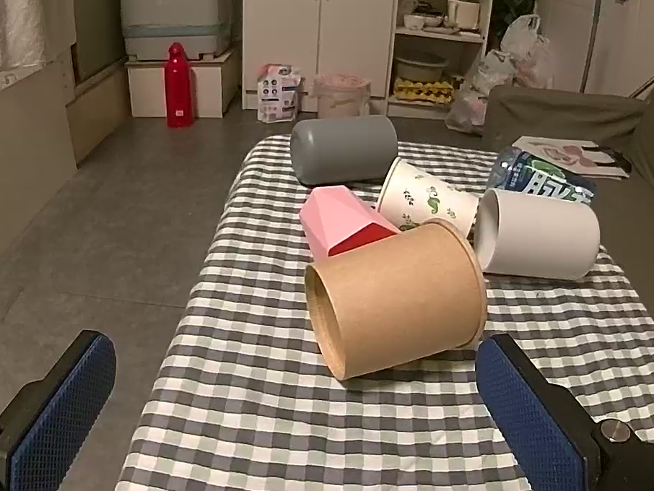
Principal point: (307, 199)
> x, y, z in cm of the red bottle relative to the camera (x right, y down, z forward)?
-51.8, -60.3, 184.2
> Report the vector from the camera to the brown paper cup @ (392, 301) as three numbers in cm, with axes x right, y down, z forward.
5.2, 4.8, 22.8
